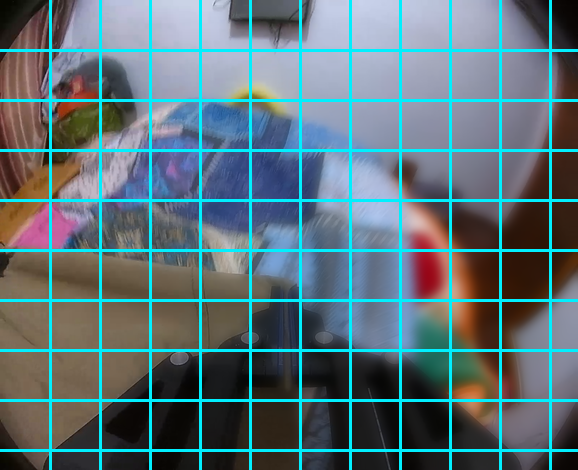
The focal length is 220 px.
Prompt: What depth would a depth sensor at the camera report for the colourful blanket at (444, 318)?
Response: about 17.6cm

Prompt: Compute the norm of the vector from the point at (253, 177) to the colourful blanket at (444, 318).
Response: about 34.4cm

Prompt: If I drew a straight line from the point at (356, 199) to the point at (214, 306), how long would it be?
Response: about 22.7cm

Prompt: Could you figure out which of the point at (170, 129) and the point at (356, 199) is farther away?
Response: the point at (170, 129)

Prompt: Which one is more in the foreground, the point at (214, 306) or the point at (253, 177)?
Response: the point at (214, 306)

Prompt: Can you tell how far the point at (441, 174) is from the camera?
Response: about 120.3cm

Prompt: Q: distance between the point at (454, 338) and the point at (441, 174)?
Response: about 149.0cm

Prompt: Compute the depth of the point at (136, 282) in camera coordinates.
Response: about 13.8cm

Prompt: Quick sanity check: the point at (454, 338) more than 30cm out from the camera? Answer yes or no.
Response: no

